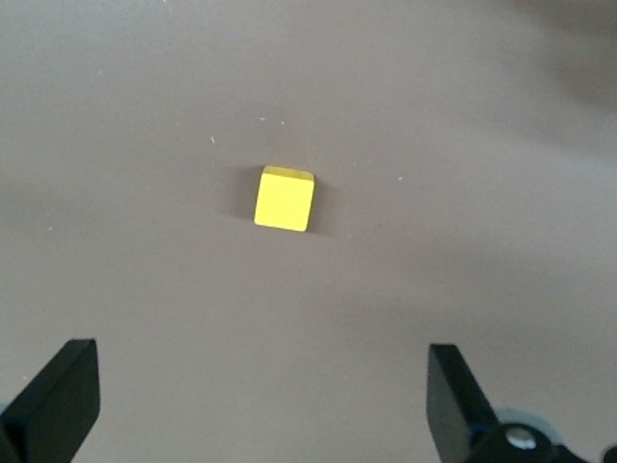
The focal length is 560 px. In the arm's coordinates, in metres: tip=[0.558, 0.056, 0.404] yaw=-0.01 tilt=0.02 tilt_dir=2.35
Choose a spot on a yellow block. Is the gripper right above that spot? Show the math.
Yellow block: at (288, 190)
Where the gripper would land: (294, 176)
Gap right in the picture ≈ -0.006 m
Gap up in the picture ≈ -0.012 m
Picture right, in the arm's axes = (cos(yaw), sin(yaw)) = (cos(-0.01), sin(-0.01)) = (1.000, -0.010)
Picture up, in the arm's axes = (-sin(yaw), cos(yaw)) = (0.010, 1.000)
Move = gap right × picture right + gap up × picture up = -0.006 × (1.000, -0.010) + (-0.012) × (0.010, 1.000) = (-0.006, -0.012) m
Target = tip + move = (0.558, 0.056) + (-0.006, -0.012) = (0.552, 0.044) m
Distance to move = √((-0.006)² + (-0.012)²) = 0.013 m
Lined up (within 0.02 m)? 0.013 < 0.02, so yes
